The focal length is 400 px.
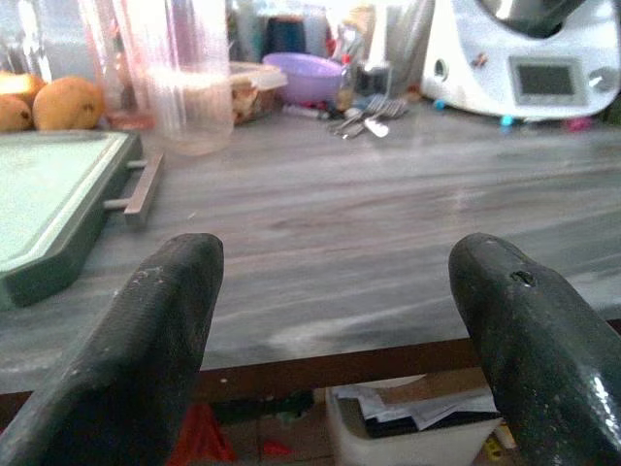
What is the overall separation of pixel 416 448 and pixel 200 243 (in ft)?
2.58

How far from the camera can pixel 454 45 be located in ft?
2.02

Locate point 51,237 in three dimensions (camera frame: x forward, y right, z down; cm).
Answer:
(24.3, -16.1, 0.3)

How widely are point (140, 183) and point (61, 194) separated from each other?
58 millimetres

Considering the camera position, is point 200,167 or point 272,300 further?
point 200,167

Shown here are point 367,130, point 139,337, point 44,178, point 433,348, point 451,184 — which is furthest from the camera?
point 367,130

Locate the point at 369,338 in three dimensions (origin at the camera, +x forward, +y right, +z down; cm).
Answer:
(21.6, 3.1, 5.8)

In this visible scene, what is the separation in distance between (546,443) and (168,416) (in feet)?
0.21

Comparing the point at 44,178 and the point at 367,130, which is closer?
the point at 44,178

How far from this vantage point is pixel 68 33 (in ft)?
1.92

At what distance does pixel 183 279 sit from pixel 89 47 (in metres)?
0.55

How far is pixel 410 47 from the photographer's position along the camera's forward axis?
783mm

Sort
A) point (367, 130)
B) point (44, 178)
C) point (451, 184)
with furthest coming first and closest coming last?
point (367, 130)
point (451, 184)
point (44, 178)

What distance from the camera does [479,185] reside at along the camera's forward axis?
0.39 m

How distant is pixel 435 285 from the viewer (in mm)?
246

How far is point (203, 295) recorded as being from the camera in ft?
0.28

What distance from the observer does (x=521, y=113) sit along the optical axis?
0.59 meters

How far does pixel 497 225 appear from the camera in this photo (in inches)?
12.42

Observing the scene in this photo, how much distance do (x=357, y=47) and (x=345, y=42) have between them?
0.078ft

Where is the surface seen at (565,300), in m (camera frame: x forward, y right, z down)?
(0.067, 0.043, 0.012)

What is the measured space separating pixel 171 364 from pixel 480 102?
0.64 metres

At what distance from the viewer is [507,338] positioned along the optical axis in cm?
7.2
